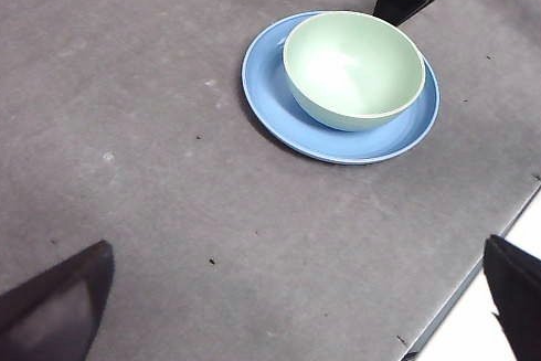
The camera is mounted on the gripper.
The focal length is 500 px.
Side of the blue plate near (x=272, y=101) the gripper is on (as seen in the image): right
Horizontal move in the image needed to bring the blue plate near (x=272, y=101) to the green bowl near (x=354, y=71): right.
